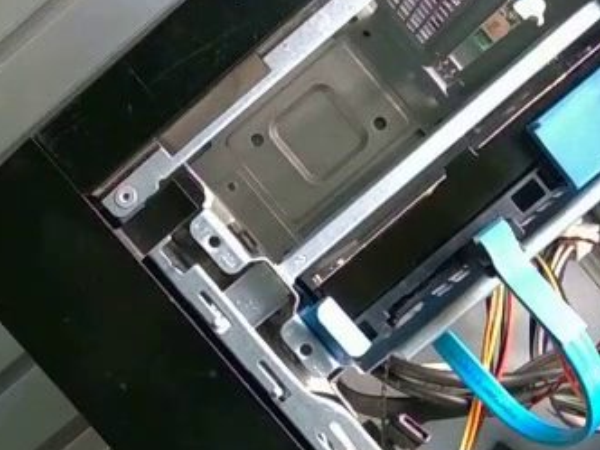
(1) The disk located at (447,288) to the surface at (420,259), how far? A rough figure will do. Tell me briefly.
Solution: 0.01 m
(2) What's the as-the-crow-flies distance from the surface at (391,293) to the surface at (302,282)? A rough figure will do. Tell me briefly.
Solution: It comes to 0.02 m.
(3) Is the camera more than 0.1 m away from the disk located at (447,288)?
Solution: yes
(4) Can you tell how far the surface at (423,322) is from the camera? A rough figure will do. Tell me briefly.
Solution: It's about 0.19 m away.
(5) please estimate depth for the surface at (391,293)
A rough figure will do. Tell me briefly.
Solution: Somewhere near 0.19 m.
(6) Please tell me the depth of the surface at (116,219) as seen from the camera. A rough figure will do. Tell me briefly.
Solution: Looks like 0.17 m.
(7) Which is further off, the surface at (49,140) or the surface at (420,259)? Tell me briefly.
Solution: It's the surface at (420,259).
